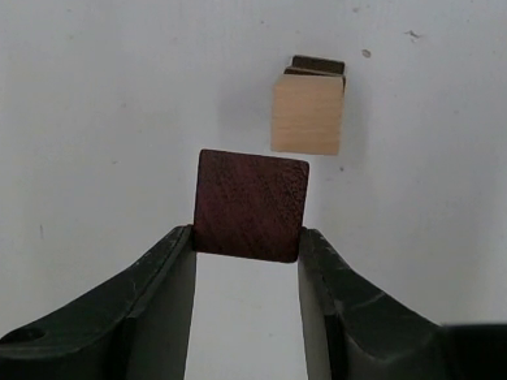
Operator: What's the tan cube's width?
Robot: The tan cube: about 0.029 metres.
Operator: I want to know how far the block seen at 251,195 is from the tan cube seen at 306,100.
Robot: Roughly 0.088 metres in a straight line.
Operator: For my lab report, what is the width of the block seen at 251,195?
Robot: I'd put it at 0.029 metres.
